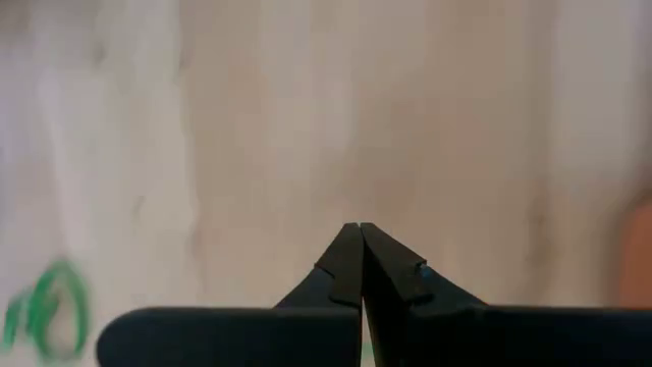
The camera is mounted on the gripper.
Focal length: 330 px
What depth does the camera see point (599, 98) at, in cm? Roughly is fine. Answer in a sentence.
The distance between the camera and point (599, 98) comes out to 16 cm.

Compute the depth of point (222, 97) in camera coordinates. In cm, please. Roughly is fine. Answer in a sentence.
The image puts point (222, 97) at a depth of 18 cm.

Point (300, 274) is how far from point (271, 41), in cm? Roughly is fine. Answer in a sentence.
The segment joining point (271, 41) and point (300, 274) has a length of 13 cm.

Checking: how far is point (271, 41) from my camera right now, in cm? Roughly is fine. Answer in a sentence.
Point (271, 41) lies at roughly 18 cm from the camera.

What's the camera depth reading for point (546, 108), in cm? Roughly is fine. Answer in a sentence.
The range from the camera to point (546, 108) is 16 cm.

